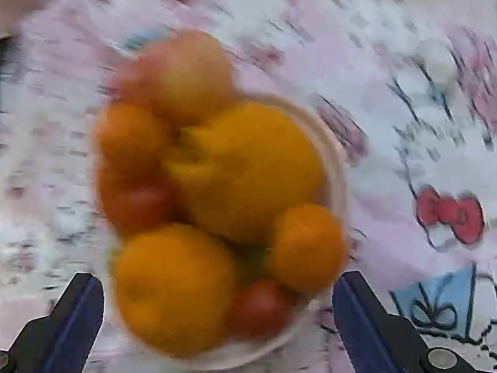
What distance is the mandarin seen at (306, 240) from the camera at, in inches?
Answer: Approximately 7.4 inches
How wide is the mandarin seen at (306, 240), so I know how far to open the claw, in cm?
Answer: Approximately 4.0 centimetres
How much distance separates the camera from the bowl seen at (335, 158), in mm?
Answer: Approximately 236 millimetres
